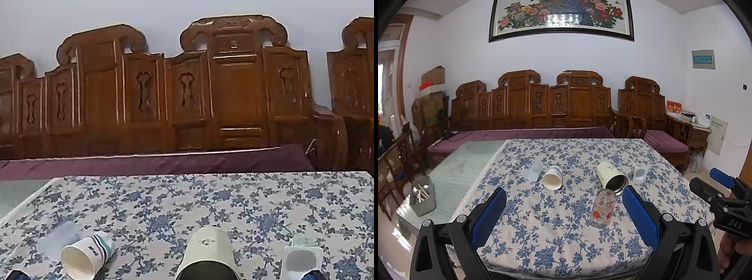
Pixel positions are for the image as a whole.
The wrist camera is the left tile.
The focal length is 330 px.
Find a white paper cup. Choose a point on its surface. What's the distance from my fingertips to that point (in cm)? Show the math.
Where the fingertips would meet: at (168, 274), depth: about 12.9 cm
White paper cup: at (86, 255), depth: about 51.6 cm
Ahead = object depth - fingertip depth = 51.6 - 12.9 = 38.7 cm
Right of the fingertips: about -12.9 cm
Down from the fingertips: about 8.0 cm
Distance = sqrt(ahead^2 + right^2 + down^2) = sqrt(38.7^2 + (-12.9)^2 + 8.0^2) = 41.6 cm
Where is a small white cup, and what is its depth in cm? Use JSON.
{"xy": [301, 261], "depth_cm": 46.4}
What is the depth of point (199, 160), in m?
1.439
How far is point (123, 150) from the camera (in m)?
1.683
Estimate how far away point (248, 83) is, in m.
1.484
